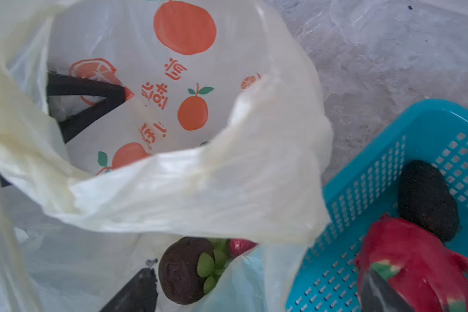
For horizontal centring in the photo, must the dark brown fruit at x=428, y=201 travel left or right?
left

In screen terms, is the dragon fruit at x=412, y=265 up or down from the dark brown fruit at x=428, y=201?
down

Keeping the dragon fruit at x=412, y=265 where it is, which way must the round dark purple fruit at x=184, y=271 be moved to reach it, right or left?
right

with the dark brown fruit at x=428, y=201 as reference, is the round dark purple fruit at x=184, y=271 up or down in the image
down

